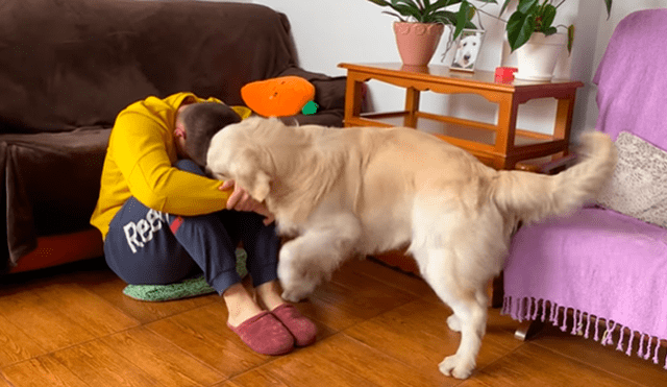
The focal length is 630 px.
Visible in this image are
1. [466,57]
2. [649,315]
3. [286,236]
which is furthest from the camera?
[466,57]

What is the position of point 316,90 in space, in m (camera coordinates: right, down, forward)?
(-0.08, -0.50, 3.01)

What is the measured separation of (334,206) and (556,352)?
845 mm

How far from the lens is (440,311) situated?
7.16ft

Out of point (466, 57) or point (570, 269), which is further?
point (466, 57)

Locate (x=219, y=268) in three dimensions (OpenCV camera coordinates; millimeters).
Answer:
(-351, 231, 1926)

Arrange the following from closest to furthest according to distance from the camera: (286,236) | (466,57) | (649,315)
1. (649,315)
2. (286,236)
3. (466,57)

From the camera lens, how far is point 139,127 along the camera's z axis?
192cm

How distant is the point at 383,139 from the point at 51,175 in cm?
113

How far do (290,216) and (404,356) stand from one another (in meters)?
0.55

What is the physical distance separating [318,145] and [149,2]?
1662 millimetres

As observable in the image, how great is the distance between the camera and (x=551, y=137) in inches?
95.3

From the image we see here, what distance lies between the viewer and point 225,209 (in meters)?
2.00

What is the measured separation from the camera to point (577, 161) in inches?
68.4

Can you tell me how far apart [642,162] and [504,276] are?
577 millimetres

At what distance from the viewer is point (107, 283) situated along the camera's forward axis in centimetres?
226

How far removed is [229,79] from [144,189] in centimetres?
144

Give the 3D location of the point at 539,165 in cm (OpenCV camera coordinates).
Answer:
(65, -9, 197)

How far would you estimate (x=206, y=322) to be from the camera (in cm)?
201

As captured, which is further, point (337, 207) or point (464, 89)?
point (464, 89)

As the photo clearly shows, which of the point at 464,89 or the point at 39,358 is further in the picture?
the point at 464,89

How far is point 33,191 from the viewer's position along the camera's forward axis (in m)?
2.07

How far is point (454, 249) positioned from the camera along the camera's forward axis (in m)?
1.68
